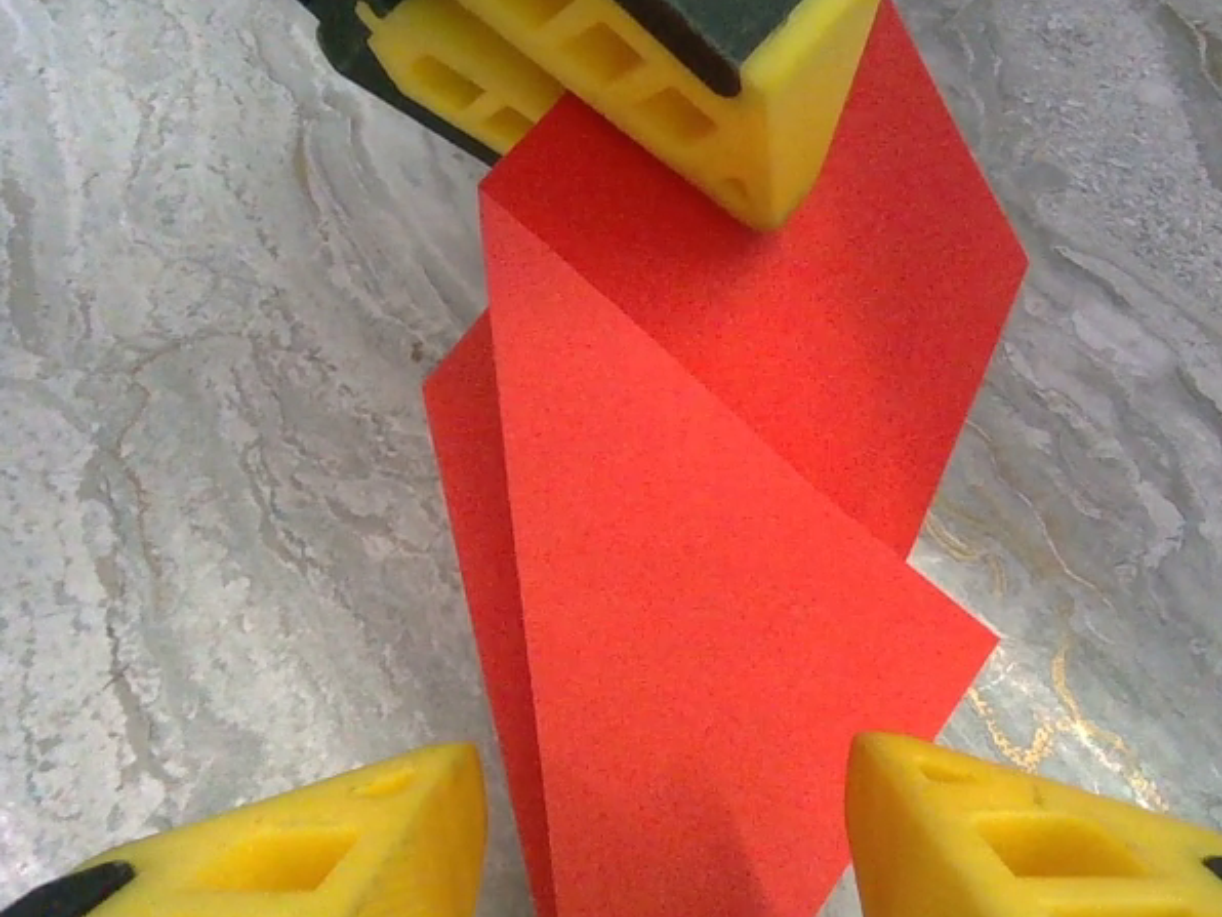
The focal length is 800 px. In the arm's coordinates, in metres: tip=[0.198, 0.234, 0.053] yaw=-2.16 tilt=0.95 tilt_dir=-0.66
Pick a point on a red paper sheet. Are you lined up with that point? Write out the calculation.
Red paper sheet: pixel (698, 597)
Spot straight below the gripper: (655, 795)
Offset right in the picture ≈ 0.006 m
Offset up in the picture ≈ 0.025 m
Picture right, in the arm's axes = (cos(yaw), sin(yaw)) = (cos(-2.16), sin(-2.16)) = (-0.556, -0.831)
Picture up, in the arm's axes = (-sin(yaw), cos(yaw)) = (0.831, -0.556)
Move = offset right × picture right + offset up × picture up = 0.006 × (-0.556, -0.831) + 0.025 × (0.831, -0.556) = (0.017, -0.019) m
Goal = tip + move = (0.198, 0.234) + (0.017, -0.019) = (0.215, 0.215) m
Length of the move = √(0.017² + (-0.019)²) = 0.025 m
Lined up (within 0.02 m)? 0.025 ≥ 0.02, so no
